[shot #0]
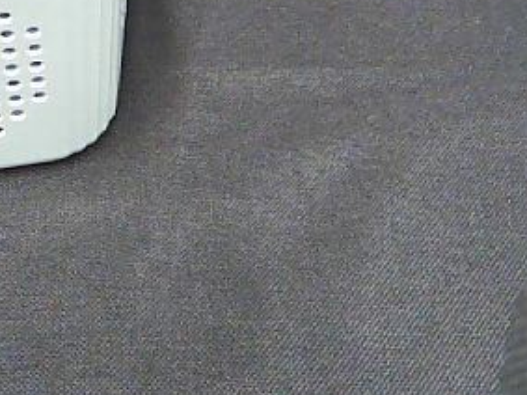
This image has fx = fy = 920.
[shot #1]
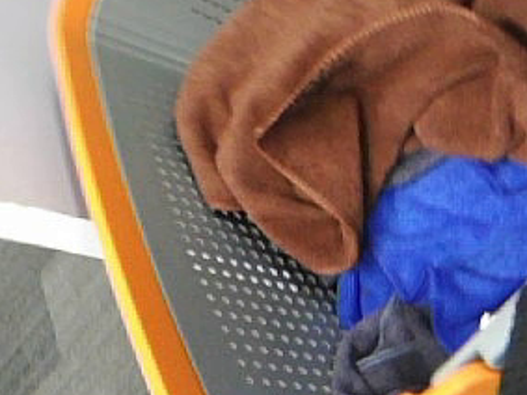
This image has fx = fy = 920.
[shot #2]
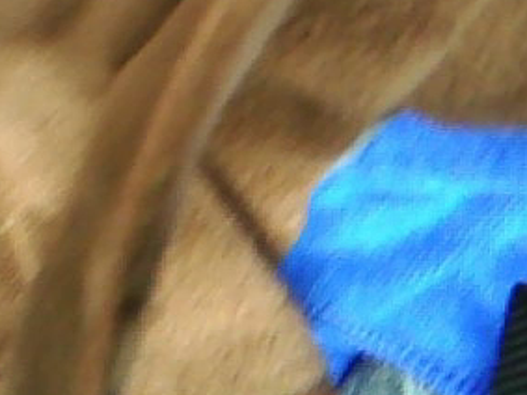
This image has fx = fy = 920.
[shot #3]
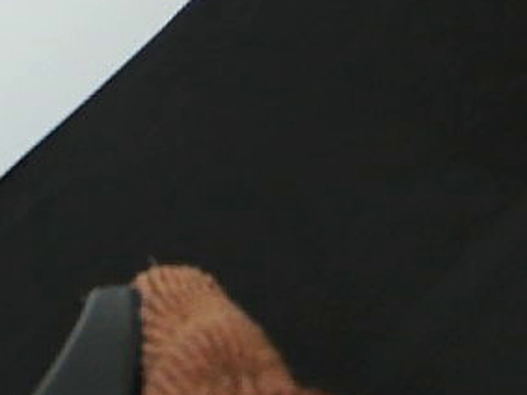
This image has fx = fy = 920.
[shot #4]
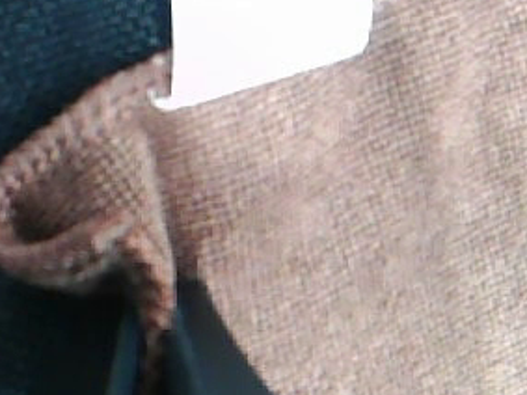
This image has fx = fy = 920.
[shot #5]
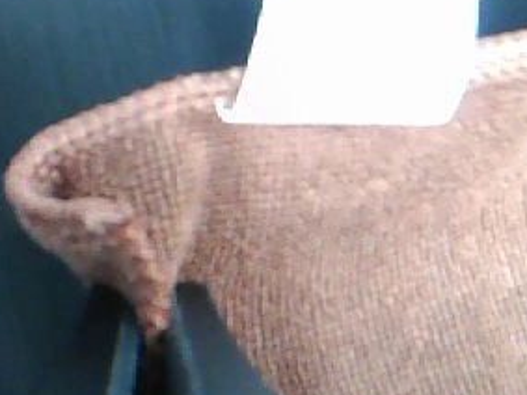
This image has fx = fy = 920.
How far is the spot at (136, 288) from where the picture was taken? 0.111 meters
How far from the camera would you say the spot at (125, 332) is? 0.102 meters
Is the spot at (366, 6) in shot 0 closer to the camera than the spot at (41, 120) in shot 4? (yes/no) no
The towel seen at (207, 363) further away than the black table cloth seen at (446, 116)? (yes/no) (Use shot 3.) no
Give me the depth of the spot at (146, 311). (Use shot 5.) 0.108 meters
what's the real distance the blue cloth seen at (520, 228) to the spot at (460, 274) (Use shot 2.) 0.015 meters
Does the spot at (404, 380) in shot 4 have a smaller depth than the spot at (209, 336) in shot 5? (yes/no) no
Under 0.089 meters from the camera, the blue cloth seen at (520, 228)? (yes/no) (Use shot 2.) no
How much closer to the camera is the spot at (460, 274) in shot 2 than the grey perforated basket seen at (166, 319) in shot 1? 0.254 meters
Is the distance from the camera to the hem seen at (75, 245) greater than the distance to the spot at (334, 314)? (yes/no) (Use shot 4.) no
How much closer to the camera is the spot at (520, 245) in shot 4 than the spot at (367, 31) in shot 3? 0.851 meters
